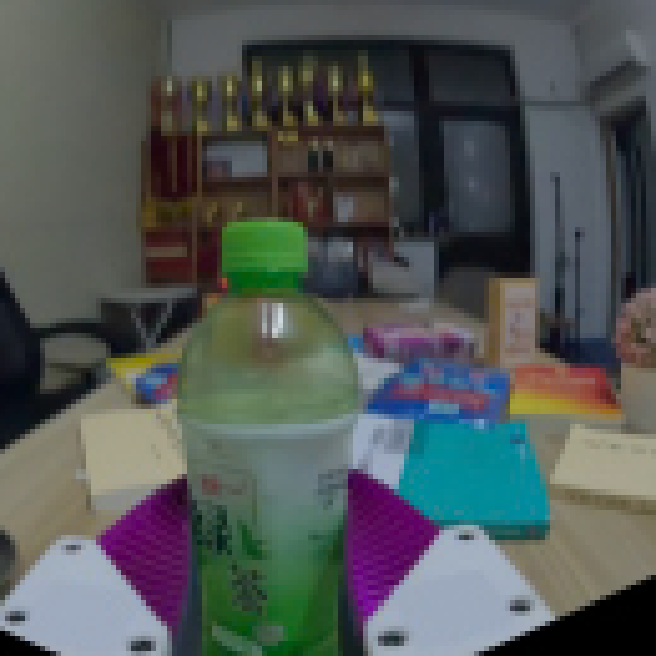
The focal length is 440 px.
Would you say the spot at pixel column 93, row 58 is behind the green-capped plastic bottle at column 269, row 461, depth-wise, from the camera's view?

Yes

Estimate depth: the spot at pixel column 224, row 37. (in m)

About 2.969 meters

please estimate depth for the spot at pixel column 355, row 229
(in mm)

About 3147 millimeters

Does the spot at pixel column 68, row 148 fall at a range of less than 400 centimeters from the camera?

Yes

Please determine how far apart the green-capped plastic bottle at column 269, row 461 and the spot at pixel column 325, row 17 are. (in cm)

About 380.3 centimeters

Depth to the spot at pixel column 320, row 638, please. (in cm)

About 11.3 centimeters

